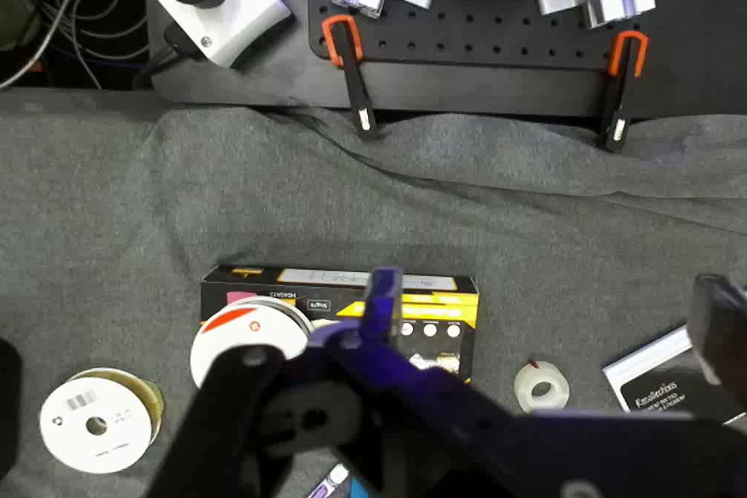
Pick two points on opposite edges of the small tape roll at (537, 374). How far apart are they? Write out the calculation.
Real span ≈ 5.5 cm
Edge pixels: (514, 389), (567, 382)
Apparent span = √((567 − 514)² + (389 − 382)²) = 53 px
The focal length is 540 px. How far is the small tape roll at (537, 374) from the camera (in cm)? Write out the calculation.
Depth = focal length × real span / apparent span = 540 × 5.5 / 53 = 56.0 cm
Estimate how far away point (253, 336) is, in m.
0.450
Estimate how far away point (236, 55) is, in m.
0.455
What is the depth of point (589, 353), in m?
0.575
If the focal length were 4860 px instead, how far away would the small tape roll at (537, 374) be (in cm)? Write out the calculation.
Depth = focal length × real span / apparent span = 4860 × 5.5 / 53 = 504.3 cm
